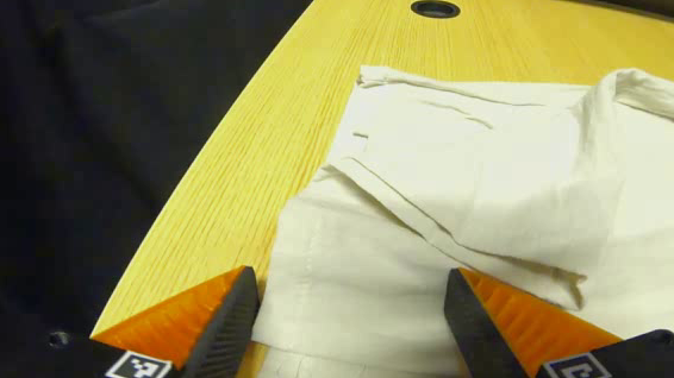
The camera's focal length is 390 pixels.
The estimated distance from pixel (249, 227) to the cuffs near (360, 352) is 3.3 inches.
The range from the camera to pixel (249, 227) is 7.0 inches.
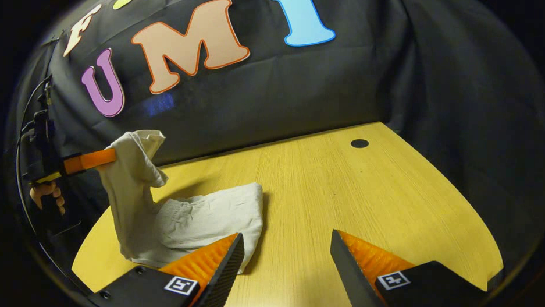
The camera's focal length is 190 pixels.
The estimated distance from the table near (376, 200) to pixel (250, 228) is 9.9 inches.
The range from the camera to pixel (203, 190) is 21.4 inches.
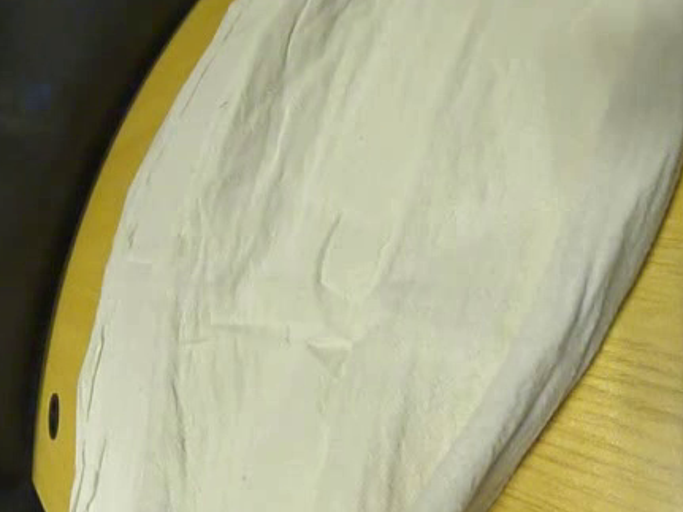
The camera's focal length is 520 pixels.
The estimated distance from pixel (241, 132) to pixel (645, 385) is 8.0 inches.
The range from the camera to pixel (209, 503) is 7.3 inches.
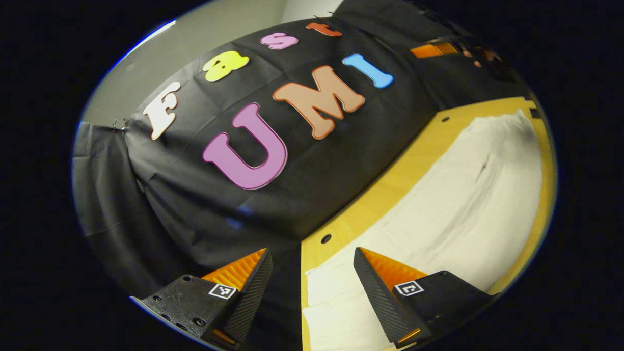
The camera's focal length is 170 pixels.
The estimated distance from the black cloth wall near (190, 207) to the pale wooden counter near (394, 185) is 33.2 inches.
The range from the camera to the cream-white cloth trousers near (444, 198) is 11.5 inches.
